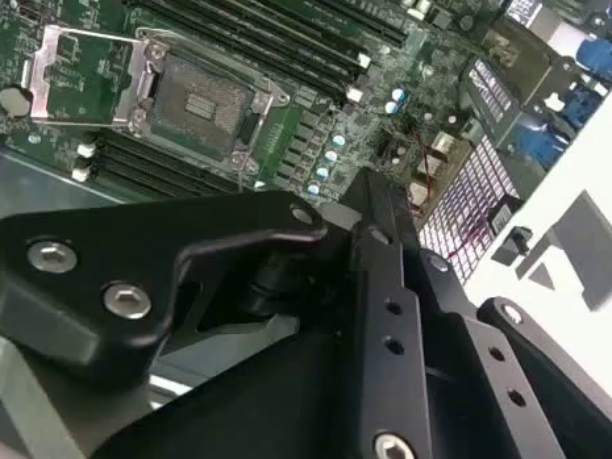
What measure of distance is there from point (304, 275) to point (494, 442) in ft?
0.166

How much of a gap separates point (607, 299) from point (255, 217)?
0.729 ft

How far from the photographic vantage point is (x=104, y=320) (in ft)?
0.221

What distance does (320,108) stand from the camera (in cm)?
34.5

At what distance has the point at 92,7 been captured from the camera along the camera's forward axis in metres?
0.325

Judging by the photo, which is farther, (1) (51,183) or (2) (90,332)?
(1) (51,183)

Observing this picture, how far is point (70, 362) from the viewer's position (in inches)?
2.69

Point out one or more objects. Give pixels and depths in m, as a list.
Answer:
- socket (198, 99): 0.347 m

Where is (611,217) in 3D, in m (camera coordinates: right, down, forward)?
(0.232, -0.009, 0.380)

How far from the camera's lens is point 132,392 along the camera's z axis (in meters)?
0.072

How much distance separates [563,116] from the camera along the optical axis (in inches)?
8.47

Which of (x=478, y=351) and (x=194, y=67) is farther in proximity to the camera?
(x=194, y=67)

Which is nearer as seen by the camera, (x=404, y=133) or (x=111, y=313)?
(x=111, y=313)

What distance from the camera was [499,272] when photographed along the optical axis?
0.722ft

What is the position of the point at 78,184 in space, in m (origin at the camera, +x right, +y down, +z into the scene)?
(-0.164, -0.032, 0.385)

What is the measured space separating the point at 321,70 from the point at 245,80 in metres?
0.050

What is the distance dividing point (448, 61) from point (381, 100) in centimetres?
4.9

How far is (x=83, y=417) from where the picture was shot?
2.60 inches
